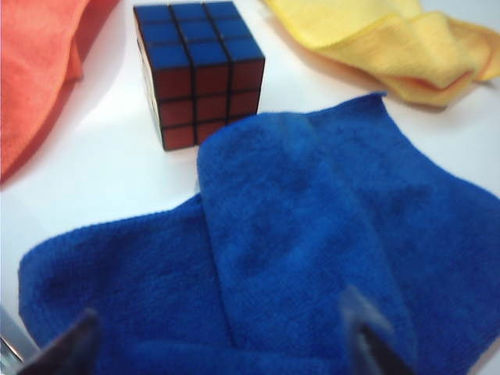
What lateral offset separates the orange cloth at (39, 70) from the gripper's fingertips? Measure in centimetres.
Should be 12.2 cm to the left.
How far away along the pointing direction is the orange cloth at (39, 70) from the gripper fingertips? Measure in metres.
Close to 0.154 m.
